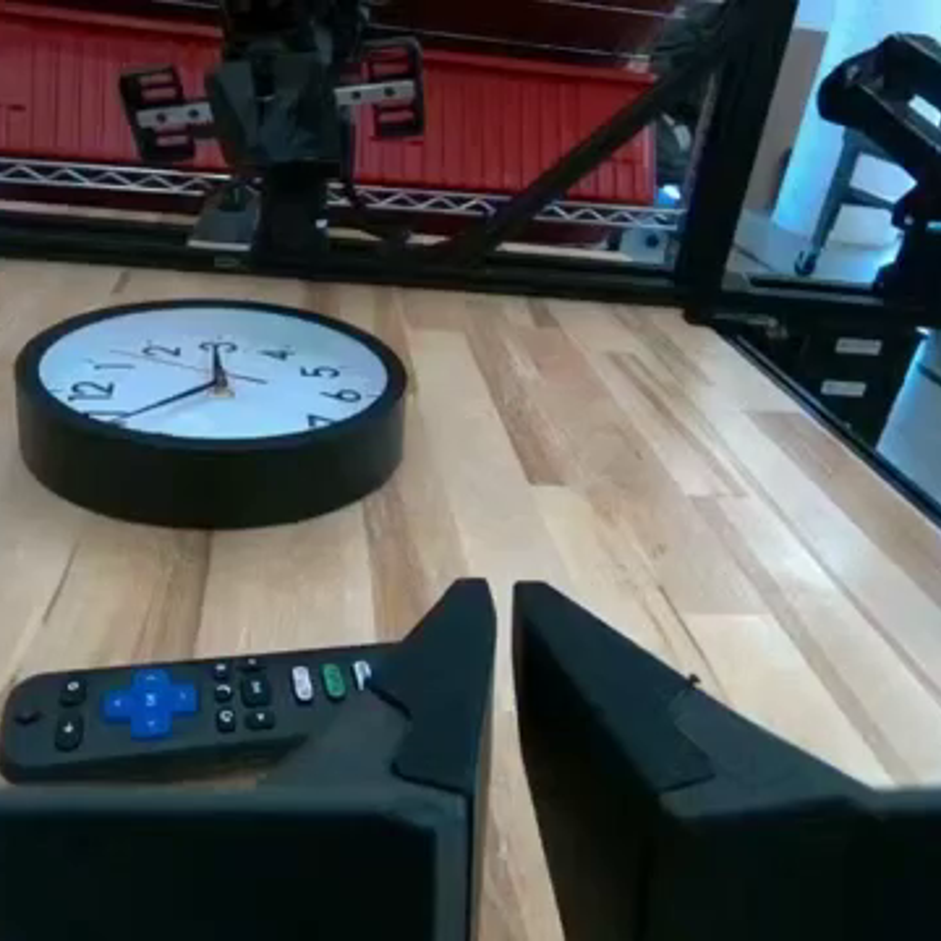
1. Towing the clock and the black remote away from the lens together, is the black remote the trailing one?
yes
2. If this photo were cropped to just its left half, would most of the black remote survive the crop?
yes
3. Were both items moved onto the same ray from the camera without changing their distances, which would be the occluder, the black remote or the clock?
the black remote
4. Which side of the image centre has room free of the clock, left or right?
right
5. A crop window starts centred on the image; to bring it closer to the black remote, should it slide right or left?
left
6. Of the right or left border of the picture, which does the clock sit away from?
right
